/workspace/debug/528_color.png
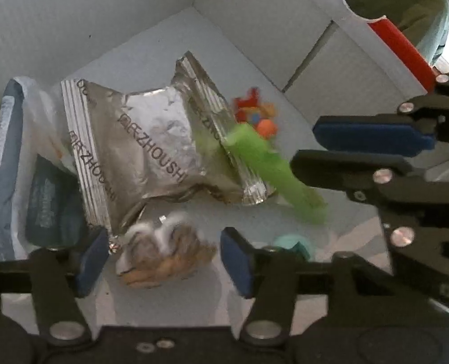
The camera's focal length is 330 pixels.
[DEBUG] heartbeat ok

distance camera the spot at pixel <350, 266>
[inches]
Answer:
3.6 inches
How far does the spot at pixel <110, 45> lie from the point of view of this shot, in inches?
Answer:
8.0 inches
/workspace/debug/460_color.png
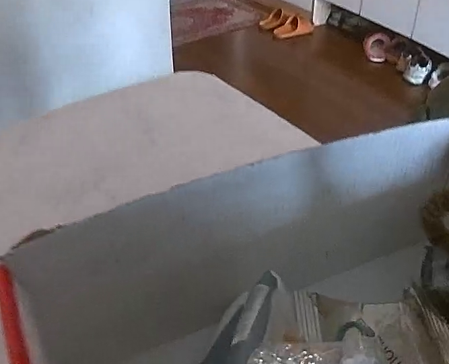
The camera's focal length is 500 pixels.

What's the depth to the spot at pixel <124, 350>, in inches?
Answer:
11.1 inches
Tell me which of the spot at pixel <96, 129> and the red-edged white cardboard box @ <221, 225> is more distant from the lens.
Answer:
the spot at pixel <96, 129>
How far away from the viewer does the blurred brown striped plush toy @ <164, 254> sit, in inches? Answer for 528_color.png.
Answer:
5.7 inches
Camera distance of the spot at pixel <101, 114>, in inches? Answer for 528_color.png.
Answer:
6.2 inches
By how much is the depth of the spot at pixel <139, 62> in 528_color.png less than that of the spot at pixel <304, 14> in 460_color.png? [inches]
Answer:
93.6 inches
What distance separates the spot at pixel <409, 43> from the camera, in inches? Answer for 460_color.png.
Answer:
84.6 inches
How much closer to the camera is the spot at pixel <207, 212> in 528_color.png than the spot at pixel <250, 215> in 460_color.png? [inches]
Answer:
2.8 inches
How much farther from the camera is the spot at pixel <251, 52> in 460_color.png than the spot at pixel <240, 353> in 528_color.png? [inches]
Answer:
91.0 inches
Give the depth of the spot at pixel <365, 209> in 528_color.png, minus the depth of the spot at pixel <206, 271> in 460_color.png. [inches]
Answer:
-2.0 inches
